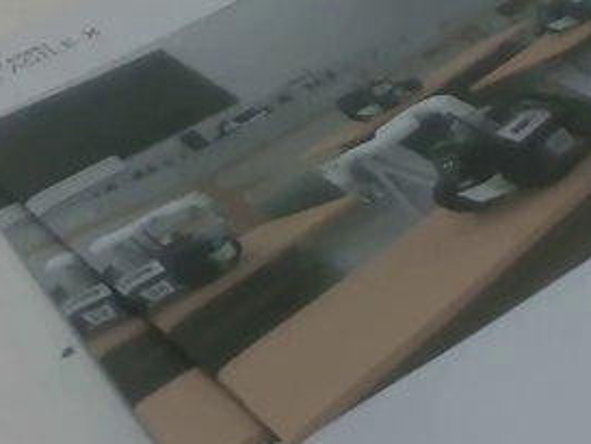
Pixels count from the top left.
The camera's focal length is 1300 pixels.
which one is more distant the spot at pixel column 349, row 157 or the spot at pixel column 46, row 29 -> the spot at pixel column 46, row 29
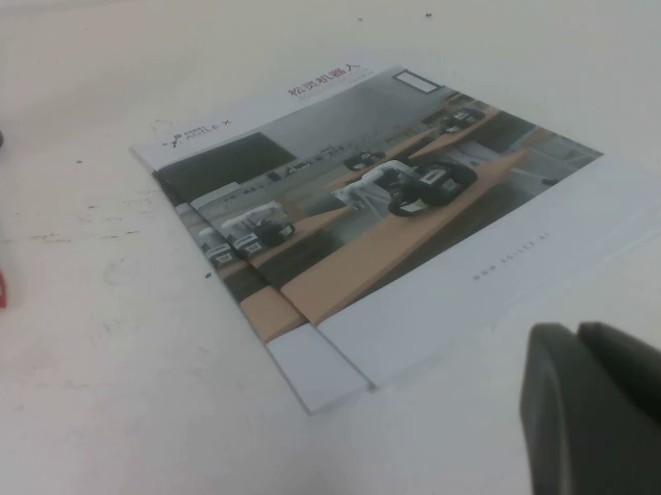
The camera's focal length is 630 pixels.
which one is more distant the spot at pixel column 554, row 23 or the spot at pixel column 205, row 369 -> the spot at pixel column 554, row 23
